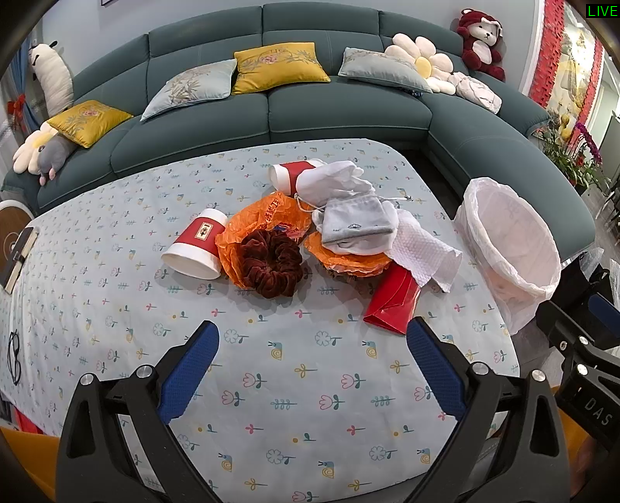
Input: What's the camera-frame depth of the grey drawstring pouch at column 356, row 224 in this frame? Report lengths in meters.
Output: 0.267 meters
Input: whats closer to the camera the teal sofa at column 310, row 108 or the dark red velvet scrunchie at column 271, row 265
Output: the dark red velvet scrunchie
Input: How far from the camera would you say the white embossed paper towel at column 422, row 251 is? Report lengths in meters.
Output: 0.238 meters
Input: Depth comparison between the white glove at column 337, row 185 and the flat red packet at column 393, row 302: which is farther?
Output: the white glove
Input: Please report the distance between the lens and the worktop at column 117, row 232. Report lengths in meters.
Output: 0.329 meters
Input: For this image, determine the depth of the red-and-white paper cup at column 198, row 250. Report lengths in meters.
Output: 0.263 meters
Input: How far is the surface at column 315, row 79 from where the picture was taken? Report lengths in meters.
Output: 0.838 meters
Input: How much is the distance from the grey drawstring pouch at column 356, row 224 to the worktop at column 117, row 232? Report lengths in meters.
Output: 0.410 meters
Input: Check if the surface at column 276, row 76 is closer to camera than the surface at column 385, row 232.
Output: nope
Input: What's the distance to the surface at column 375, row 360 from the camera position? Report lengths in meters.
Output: 0.223 meters
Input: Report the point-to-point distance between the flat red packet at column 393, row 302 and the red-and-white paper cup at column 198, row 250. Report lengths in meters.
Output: 0.230 meters
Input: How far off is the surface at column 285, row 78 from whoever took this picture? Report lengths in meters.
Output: 0.823 meters
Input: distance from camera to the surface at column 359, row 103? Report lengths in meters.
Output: 0.791 meters
